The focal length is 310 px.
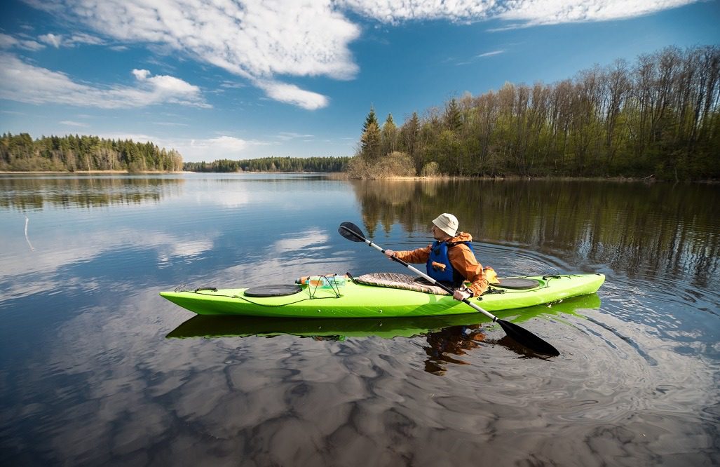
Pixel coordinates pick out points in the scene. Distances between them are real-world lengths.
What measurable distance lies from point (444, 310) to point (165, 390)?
4088 mm

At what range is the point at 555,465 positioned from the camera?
8.70 feet

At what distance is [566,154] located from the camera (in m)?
43.1

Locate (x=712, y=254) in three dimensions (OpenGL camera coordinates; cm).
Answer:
(922, -56, -818)

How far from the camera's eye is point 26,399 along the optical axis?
3.48 meters

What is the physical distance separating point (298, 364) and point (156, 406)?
1.57 meters

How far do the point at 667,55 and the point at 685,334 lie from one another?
4651 cm

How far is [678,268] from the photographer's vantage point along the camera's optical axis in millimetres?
7273

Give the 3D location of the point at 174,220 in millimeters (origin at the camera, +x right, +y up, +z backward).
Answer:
(-8299, 582, -14023)

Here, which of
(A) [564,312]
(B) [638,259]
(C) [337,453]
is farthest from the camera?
(B) [638,259]

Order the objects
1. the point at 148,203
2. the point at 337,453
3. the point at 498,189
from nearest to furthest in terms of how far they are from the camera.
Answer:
the point at 337,453 < the point at 148,203 < the point at 498,189

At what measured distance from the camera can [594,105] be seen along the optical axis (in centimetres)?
4159

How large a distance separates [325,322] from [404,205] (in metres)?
14.3

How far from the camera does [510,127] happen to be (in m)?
46.9

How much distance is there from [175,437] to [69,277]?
647 cm

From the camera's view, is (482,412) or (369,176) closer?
(482,412)

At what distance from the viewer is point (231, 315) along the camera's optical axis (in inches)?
215

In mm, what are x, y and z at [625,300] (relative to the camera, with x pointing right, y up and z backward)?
(4961, -1250, -5840)

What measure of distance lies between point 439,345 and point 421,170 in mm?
46204

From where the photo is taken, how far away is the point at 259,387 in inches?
143

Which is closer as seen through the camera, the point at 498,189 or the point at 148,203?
the point at 148,203

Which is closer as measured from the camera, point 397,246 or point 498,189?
point 397,246

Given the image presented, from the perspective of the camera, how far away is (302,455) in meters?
2.74
